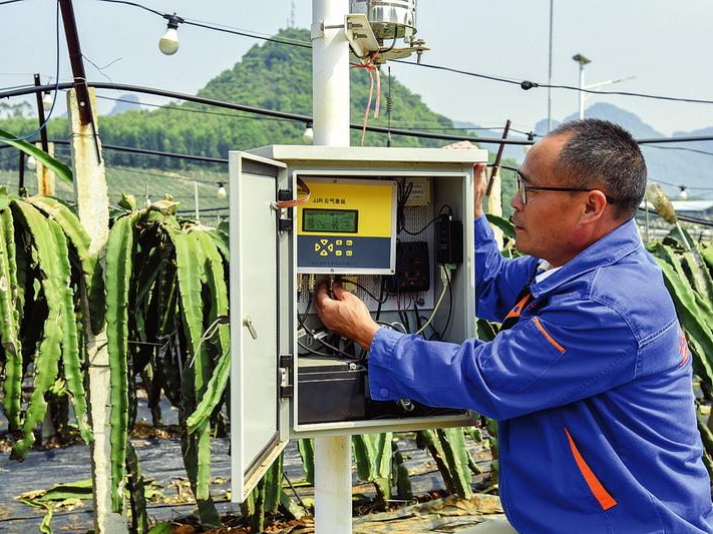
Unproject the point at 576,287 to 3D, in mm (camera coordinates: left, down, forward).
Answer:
(-545, 50, 2043)

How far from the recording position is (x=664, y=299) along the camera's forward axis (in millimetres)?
2058

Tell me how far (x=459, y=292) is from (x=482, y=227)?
261 millimetres

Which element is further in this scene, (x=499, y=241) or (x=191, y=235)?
(x=499, y=241)

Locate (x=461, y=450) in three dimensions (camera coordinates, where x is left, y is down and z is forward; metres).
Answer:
(-0.52, 0.91, 4.11)

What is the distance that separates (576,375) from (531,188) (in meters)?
0.52

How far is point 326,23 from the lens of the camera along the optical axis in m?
2.46

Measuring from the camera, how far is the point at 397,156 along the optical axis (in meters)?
2.35

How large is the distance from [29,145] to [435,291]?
6.37 feet

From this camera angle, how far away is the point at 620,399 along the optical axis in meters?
2.02

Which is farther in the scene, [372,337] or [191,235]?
[191,235]

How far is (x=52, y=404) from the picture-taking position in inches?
230

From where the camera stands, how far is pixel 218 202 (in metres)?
30.6

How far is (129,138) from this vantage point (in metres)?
40.2

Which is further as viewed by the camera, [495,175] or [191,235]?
[495,175]

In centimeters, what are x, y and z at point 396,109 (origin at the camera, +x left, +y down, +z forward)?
(-236, -926, 4859)

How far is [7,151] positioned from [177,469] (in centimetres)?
2300

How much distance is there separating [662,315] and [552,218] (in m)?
0.37

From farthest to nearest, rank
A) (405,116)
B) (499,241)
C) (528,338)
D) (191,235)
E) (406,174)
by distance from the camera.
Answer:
(405,116) → (499,241) → (191,235) → (406,174) → (528,338)

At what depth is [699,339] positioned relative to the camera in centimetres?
409

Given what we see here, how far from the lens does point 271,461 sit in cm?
230

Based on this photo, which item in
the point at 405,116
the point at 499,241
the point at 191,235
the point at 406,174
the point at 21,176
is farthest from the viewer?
the point at 405,116

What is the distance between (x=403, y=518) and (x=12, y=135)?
98.1 inches
